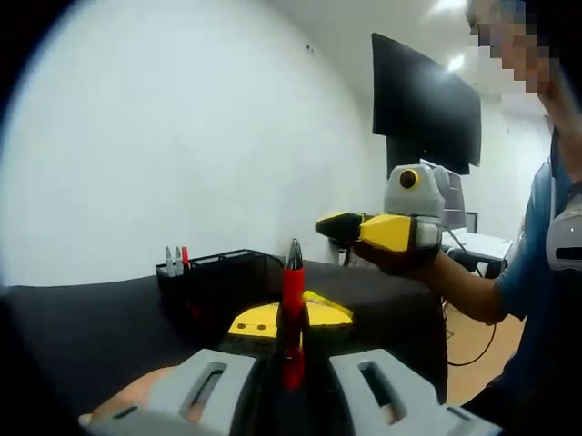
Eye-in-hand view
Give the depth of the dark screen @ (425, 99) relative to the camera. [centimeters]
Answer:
42.4 cm, roughly.
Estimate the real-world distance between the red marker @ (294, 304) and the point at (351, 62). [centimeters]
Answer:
Approximately 224.7 cm.
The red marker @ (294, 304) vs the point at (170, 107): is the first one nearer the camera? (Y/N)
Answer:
Y
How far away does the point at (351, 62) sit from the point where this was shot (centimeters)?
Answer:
The depth is 146.4 cm.
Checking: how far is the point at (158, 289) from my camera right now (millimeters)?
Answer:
Close to 365 mm.
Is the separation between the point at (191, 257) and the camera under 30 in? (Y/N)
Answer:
Y
